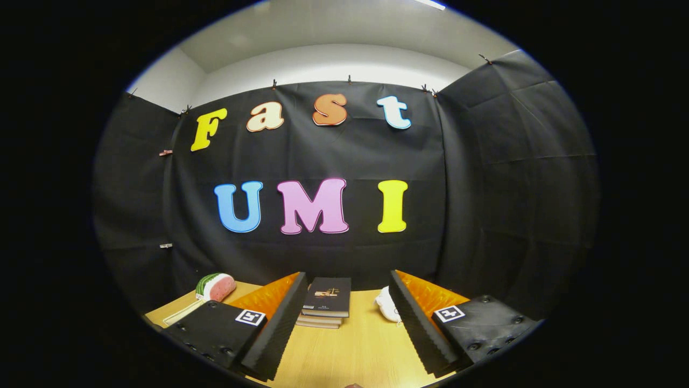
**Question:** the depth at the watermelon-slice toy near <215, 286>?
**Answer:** Its depth is about 52.8 centimetres.

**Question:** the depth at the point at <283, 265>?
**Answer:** Its depth is about 85.6 centimetres.

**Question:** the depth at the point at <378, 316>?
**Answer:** Its depth is about 51.9 centimetres.

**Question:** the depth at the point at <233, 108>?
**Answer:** Its depth is about 82.9 centimetres.

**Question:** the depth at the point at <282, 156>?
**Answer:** Its depth is about 86.7 centimetres.

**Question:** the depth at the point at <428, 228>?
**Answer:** Its depth is about 94.7 centimetres.

